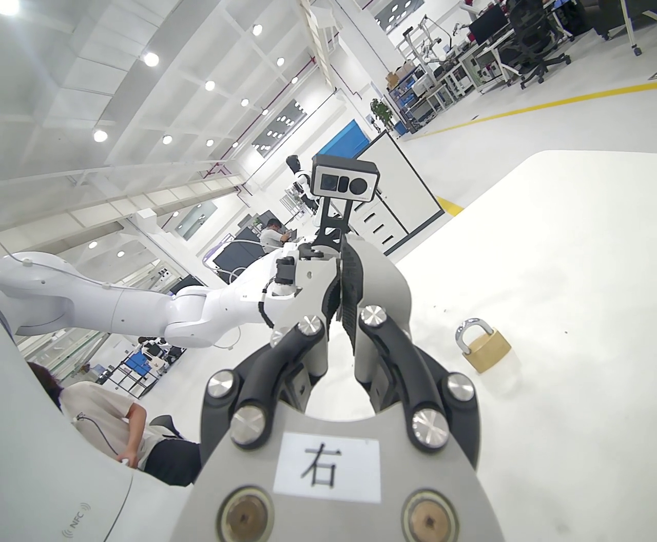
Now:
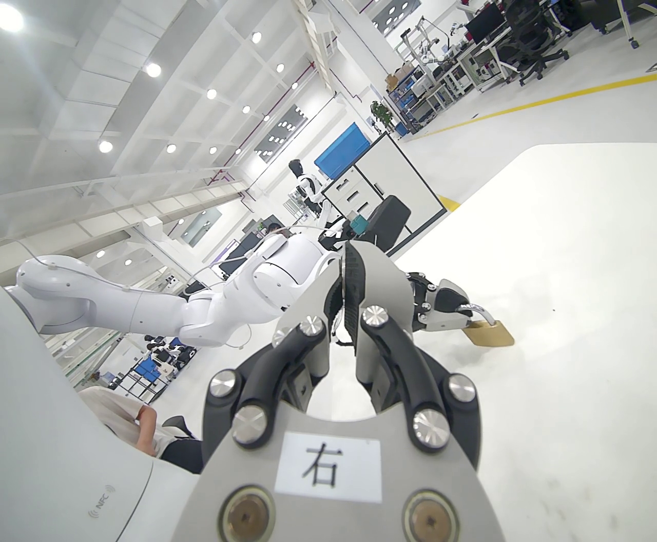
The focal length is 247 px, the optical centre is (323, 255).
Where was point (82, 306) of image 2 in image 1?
[62, 304]
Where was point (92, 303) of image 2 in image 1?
[70, 302]
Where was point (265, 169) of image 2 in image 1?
[262, 163]
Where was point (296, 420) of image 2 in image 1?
on the gripper
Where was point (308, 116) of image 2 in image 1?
[307, 112]
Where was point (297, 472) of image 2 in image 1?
on the gripper
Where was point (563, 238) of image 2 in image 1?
[575, 253]
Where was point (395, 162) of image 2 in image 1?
[394, 161]
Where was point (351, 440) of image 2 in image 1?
on the gripper
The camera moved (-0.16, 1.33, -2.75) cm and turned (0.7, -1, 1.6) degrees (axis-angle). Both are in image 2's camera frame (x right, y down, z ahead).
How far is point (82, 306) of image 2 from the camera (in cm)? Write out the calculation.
Same point in image 1: (62, 304)
Lens distortion: too large to triangulate
Estimated depth ≈ 41.4 cm
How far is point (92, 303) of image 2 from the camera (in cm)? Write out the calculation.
Same point in image 1: (70, 302)
Lens distortion: too large to triangulate
Estimated depth ≈ 42.2 cm
